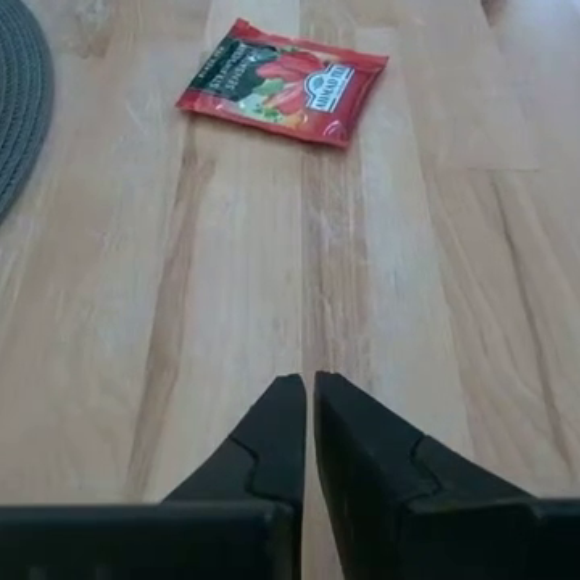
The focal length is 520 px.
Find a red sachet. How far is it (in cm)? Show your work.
Pixel: (284, 81)
Endpoints: (205, 62), (362, 103)
Apparent span = √((362 - 205)² + (103 - 62)²) = 162 px
True span ≈ 7.5 cm
Distance = focal length × true span / apparent span = 520 × 7.5 / 162 = 24.1 cm
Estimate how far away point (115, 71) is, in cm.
24.2
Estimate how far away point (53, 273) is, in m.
0.179
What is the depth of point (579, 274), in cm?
17.3
